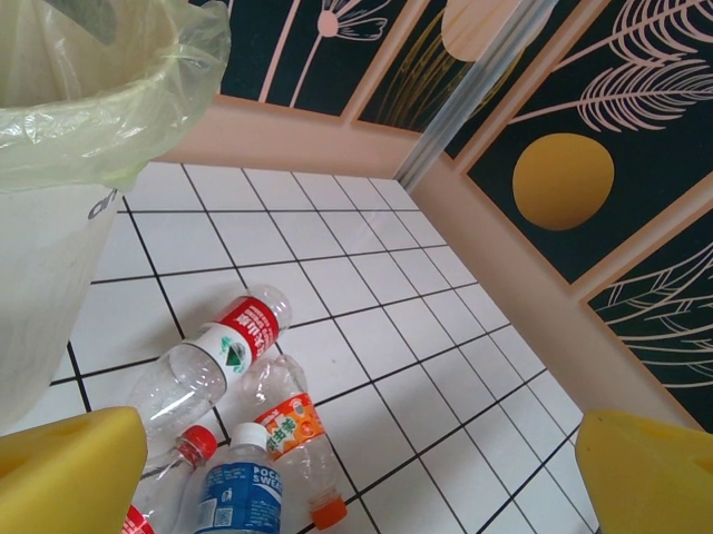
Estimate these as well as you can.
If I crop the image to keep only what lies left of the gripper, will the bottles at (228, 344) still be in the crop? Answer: yes
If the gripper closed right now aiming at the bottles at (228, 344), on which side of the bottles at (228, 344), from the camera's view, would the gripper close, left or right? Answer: right
